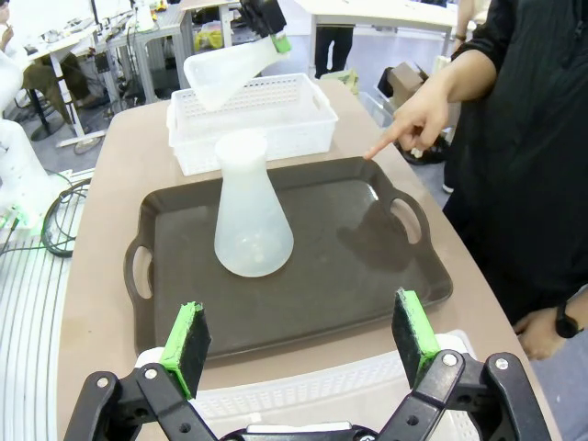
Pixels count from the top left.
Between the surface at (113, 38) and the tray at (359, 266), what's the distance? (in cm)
238.2 cm
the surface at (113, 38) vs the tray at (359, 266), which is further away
the surface at (113, 38)
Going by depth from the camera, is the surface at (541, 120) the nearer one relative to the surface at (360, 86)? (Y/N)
Y
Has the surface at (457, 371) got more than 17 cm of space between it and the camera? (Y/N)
N
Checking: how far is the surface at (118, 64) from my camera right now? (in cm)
227.5 cm
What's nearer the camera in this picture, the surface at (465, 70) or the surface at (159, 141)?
the surface at (465, 70)
